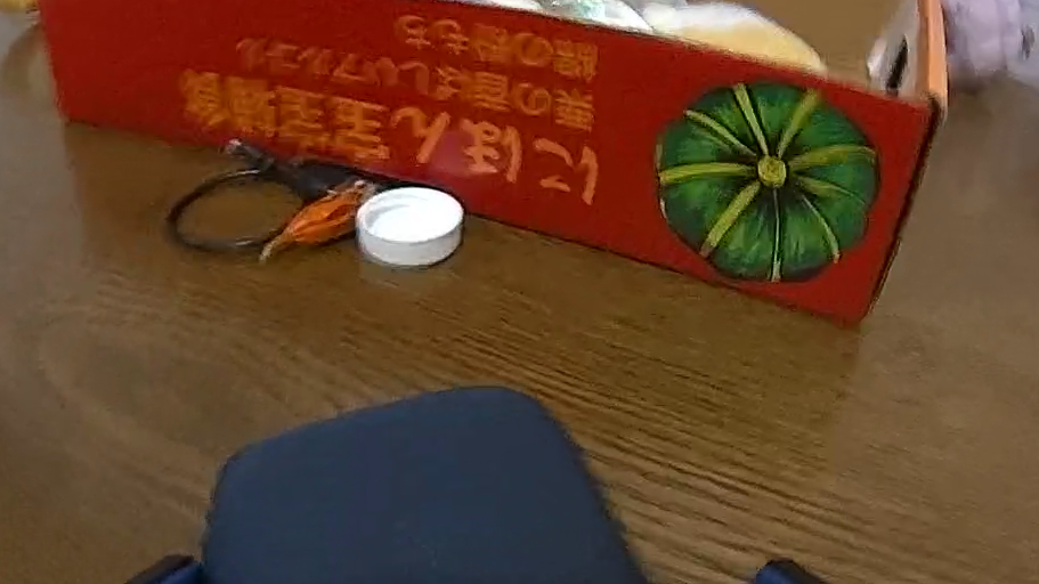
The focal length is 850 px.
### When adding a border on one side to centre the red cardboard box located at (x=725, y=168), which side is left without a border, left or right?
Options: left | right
left

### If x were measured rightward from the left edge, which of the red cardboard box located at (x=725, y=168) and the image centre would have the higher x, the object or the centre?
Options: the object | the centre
the object

